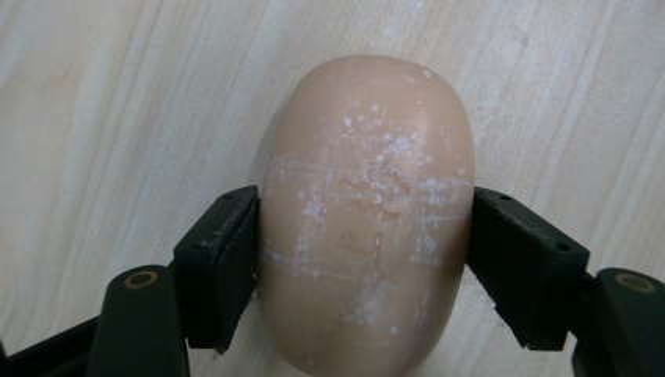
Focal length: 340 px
Question: camera to the soap at pixel x=369, y=212 distance pls
a: 22.4 cm b: 12.8 cm c: 7.3 cm
Answer: c: 7.3 cm

Question: the depth at pixel x=454, y=80?
a: 5.2 cm b: 2.4 cm c: 11.2 cm
Answer: c: 11.2 cm

Question: What is the depth value of pixel x=199, y=237?
a: 6.8 cm b: 11.8 cm c: 2.2 cm d: 3.9 cm
Answer: a: 6.8 cm

Question: What's the distance from my viewpoint to pixel x=615, y=258?
a: 28.4 cm b: 11.3 cm c: 17.9 cm
Answer: b: 11.3 cm

Question: What is the distance between the camera and pixel x=374, y=18?
a: 11.1 cm b: 17.7 cm c: 28.4 cm d: 6.9 cm
Answer: a: 11.1 cm

